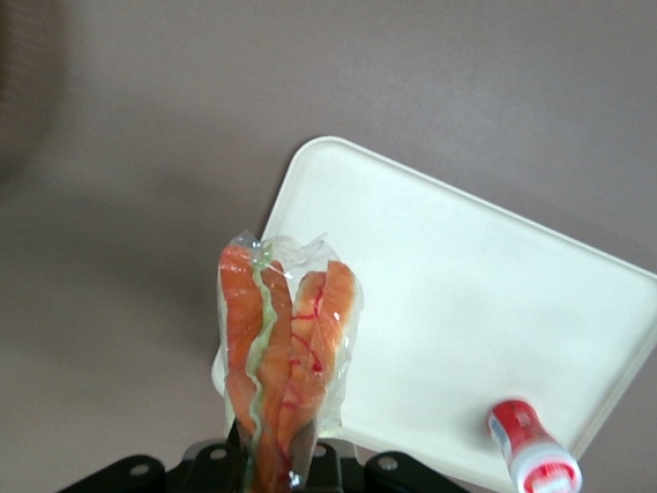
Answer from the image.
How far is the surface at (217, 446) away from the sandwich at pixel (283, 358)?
Roughly 33 mm

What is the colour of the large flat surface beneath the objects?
The surface is grey.

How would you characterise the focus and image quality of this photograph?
Slightly soft and somewhat grainy.

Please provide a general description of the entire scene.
A white rectangular tray lies on a plain grey surface, with a red and white container at its lower right. A sandwich-like item in clear plastic wrapping appears near the left part of the tray, directly above a black gripper at the bottom edge of the image.

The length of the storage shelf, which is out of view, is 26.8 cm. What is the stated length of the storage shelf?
26.8 cm

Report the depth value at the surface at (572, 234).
Roughly 403 mm

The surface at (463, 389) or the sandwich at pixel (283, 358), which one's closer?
The sandwich at pixel (283, 358)

